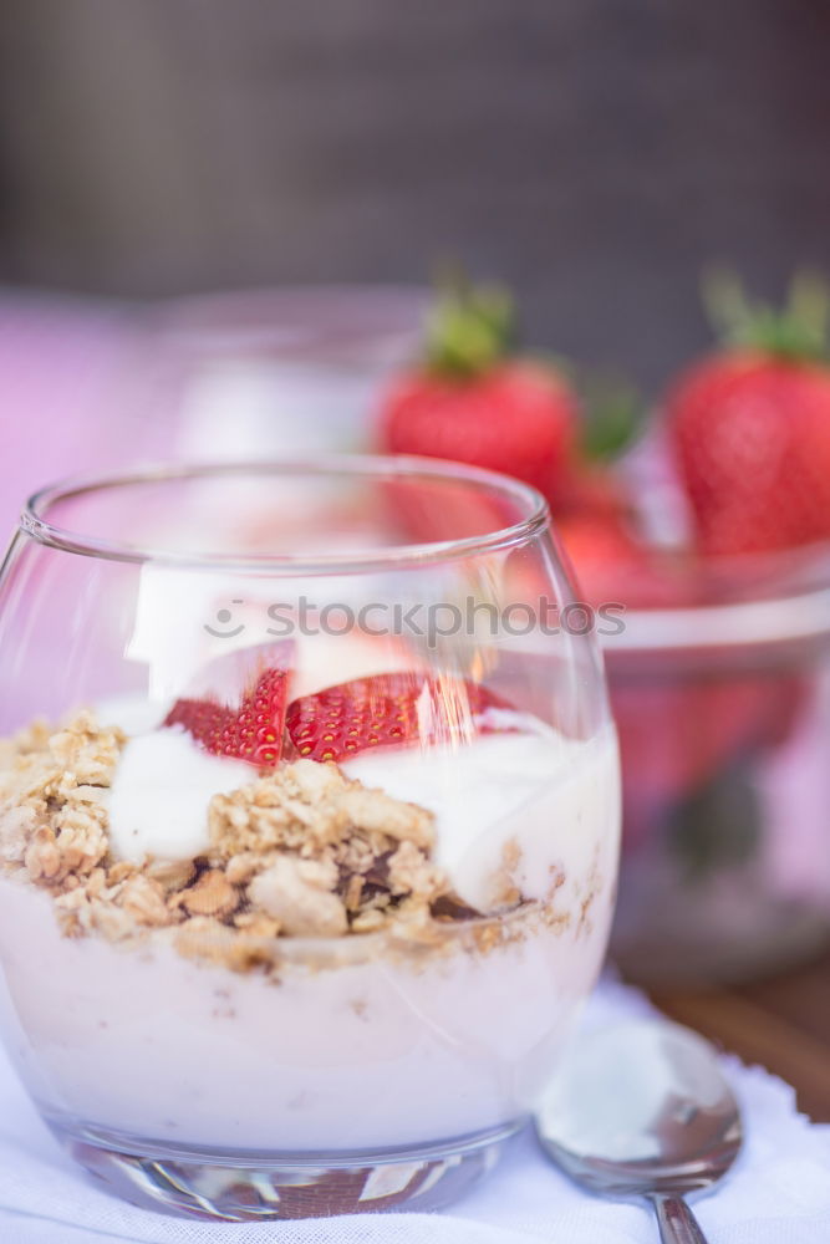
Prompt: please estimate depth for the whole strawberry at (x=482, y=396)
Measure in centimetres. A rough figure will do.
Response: approximately 40 cm

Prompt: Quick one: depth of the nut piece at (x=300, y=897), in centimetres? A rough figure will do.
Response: approximately 24 cm

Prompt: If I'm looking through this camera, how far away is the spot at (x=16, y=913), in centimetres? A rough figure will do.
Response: approximately 26 cm

